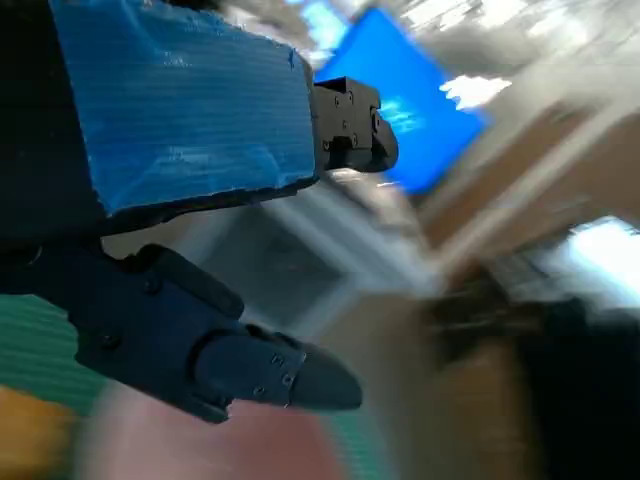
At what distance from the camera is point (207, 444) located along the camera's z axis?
1.143 ft

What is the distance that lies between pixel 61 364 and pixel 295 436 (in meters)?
0.207

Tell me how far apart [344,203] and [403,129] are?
397 mm

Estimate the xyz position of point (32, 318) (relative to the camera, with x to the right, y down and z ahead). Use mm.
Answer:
(-242, 64, 328)

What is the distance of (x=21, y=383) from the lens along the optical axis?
11.30 inches

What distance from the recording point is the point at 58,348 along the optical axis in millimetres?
325

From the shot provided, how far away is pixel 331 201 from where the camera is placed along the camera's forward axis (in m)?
1.197

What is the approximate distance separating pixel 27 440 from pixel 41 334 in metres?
0.092

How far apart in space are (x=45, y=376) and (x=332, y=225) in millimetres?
935

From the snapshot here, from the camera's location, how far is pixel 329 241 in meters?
1.215

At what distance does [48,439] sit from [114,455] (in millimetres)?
46

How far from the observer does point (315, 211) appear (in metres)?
1.168

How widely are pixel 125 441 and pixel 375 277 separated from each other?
101.9cm

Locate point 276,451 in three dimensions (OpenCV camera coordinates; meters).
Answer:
(-0.038, 0.188, 0.351)

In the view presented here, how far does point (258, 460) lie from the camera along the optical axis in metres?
0.352

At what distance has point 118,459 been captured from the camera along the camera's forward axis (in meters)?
0.290

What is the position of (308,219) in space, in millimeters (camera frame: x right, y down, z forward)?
(-31, -69, 1182)

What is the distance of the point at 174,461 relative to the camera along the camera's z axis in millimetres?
317
